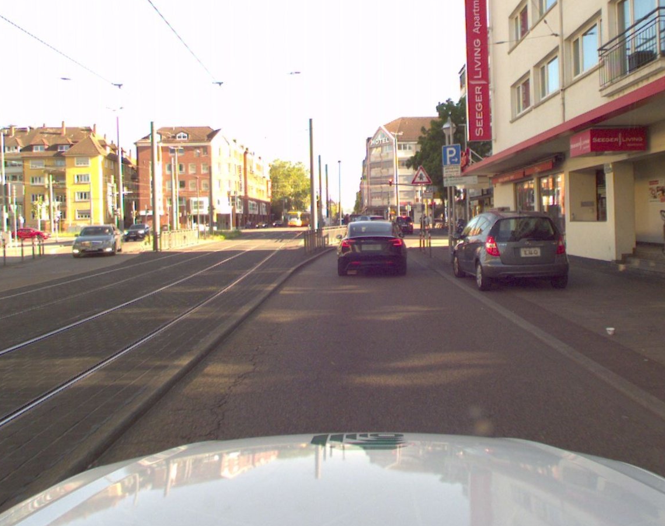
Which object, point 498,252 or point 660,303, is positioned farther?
point 498,252

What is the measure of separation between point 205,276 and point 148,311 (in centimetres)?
566

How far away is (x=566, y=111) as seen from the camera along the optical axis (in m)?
16.6

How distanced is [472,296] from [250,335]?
4914 mm

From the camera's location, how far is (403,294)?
11.4 m

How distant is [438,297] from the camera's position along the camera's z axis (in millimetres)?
10846

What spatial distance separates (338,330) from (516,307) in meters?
3.19

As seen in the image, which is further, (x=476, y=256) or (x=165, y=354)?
(x=476, y=256)

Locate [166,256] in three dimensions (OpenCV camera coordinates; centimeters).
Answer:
(-722, -35, 2505)

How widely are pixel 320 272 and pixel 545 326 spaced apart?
375 inches

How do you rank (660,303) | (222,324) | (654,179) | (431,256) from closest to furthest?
(222,324), (660,303), (654,179), (431,256)

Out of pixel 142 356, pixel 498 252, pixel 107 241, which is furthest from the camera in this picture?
pixel 107 241

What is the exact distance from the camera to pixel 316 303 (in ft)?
34.2

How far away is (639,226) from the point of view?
16791mm

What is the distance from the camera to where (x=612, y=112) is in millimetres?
11983

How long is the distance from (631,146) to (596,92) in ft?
11.0

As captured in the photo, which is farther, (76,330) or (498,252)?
(498,252)

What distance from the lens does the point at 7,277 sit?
18.3 metres

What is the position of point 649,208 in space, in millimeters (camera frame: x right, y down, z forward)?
(9259, -1562, 16141)

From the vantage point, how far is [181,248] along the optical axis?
3093cm

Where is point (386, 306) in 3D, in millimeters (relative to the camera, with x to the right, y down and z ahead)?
(939, 715, 9736)

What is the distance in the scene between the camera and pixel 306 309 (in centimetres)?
977

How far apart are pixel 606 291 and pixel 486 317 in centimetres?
343
